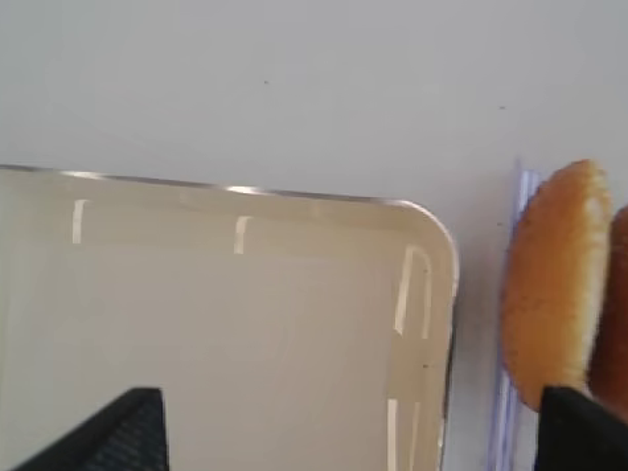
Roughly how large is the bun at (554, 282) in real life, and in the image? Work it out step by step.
True size ≈ 8.2 cm
Opposite edges: (531, 406), (577, 163)
Size in the image = √((577 − 531)² + (406 − 163)²) = 247 px
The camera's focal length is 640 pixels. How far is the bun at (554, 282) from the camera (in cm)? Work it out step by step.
Distance from the camera = focal length × true size / size in the image = 640 × 8.2 / 247 = 21.2 cm
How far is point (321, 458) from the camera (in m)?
0.303
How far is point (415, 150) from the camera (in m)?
0.299
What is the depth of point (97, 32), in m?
0.333
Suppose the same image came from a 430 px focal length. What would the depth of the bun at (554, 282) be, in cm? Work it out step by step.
Distance from the camera = focal length × true size / size in the image = 430 × 8.2 / 247 = 14.3 cm
